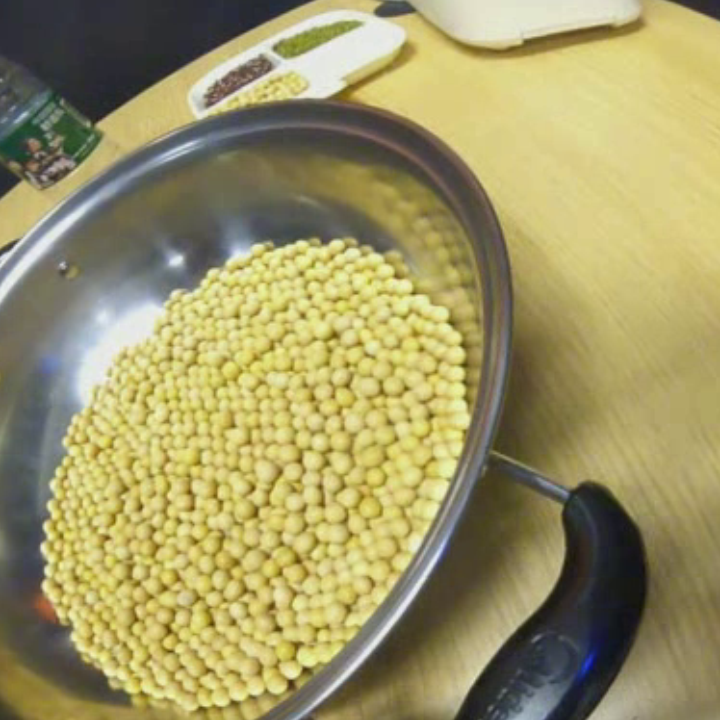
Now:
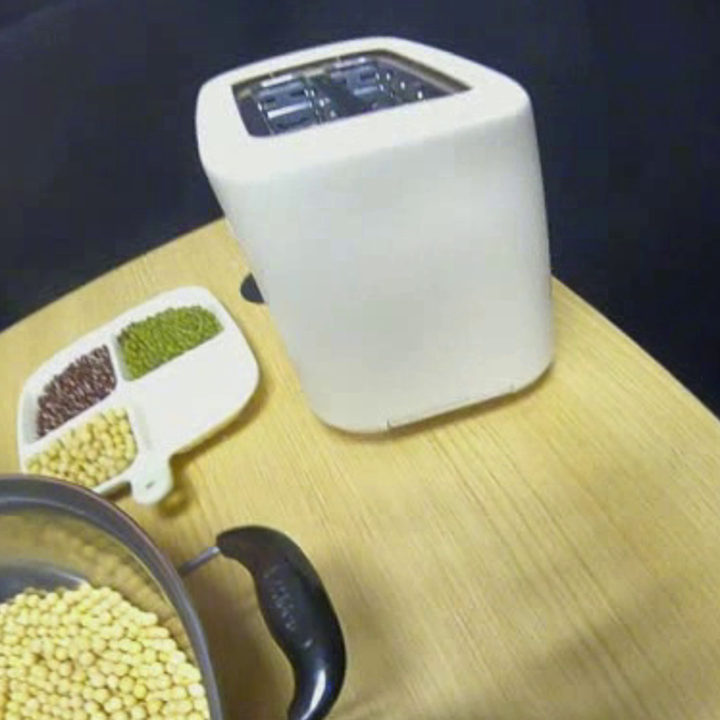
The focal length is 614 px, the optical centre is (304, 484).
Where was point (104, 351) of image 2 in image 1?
[261, 56]
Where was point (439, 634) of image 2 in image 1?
[599, 140]
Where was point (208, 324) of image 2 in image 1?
[352, 24]
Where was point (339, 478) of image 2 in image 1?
[495, 81]
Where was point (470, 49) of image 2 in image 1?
out of view
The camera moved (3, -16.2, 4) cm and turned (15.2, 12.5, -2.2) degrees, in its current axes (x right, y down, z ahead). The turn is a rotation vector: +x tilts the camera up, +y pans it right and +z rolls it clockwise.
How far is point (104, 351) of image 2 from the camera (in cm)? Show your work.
In image 1: (261, 56)
Lens distortion: too large to triangulate
Depth ≈ 38.7 cm
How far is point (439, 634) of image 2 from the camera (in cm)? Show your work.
In image 1: (599, 140)
Lens distortion: too large to triangulate
Depth ≈ 21.6 cm
